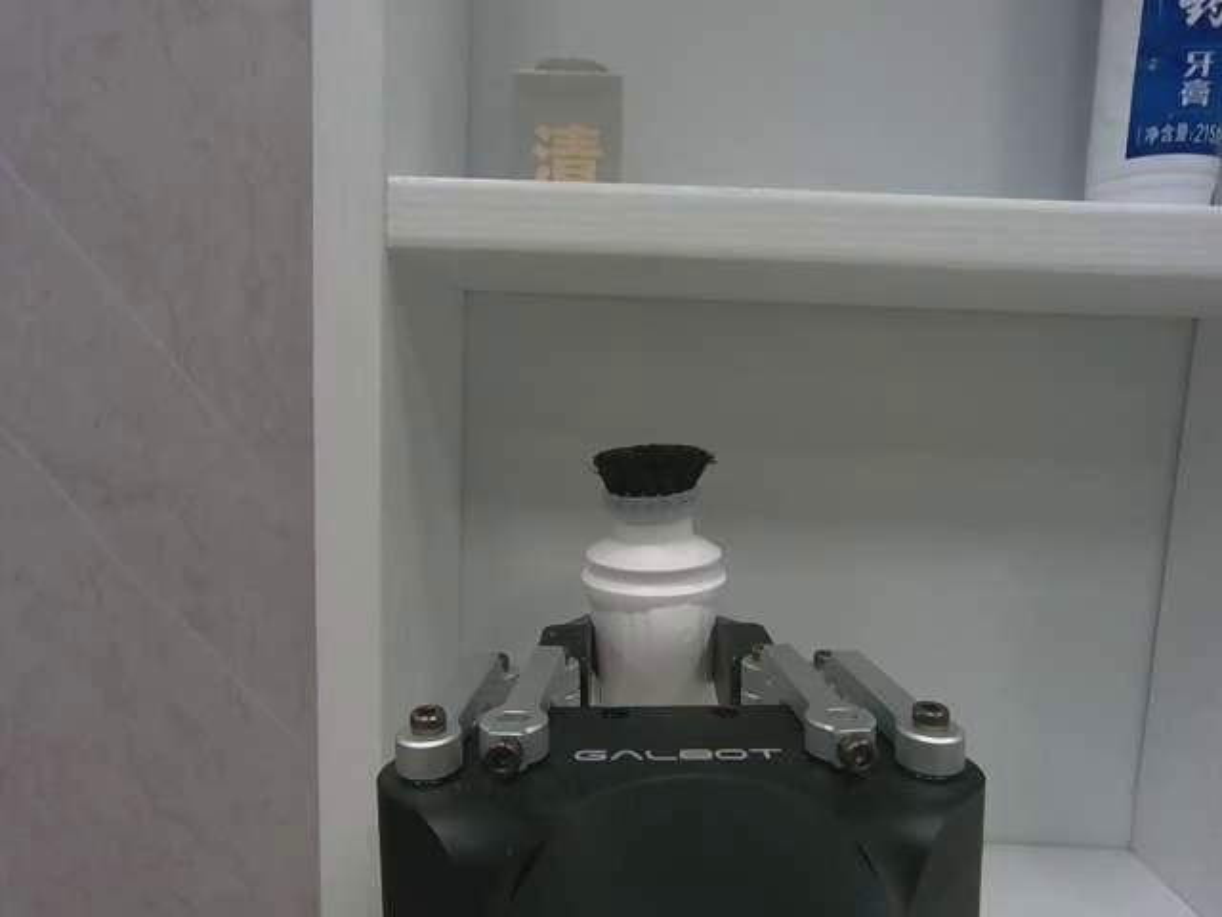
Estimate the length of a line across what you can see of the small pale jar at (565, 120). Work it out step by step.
Real size ≈ 3.0 cm
Edges: (516, 120), (621, 120)
Size in pixels = 621 − 516 = 105 px
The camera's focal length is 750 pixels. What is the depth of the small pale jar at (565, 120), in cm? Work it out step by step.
Distance = focal length × real size / size in pixels = 750 × 3.0 / 105 = 21.4 cm
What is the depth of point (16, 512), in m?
0.300
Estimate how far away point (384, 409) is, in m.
0.191
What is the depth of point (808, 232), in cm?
18.0
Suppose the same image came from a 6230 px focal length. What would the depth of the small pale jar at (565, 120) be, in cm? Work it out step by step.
Distance = focal length × real size / size in pixels = 6230 × 3.0 / 105 = 178.0 cm
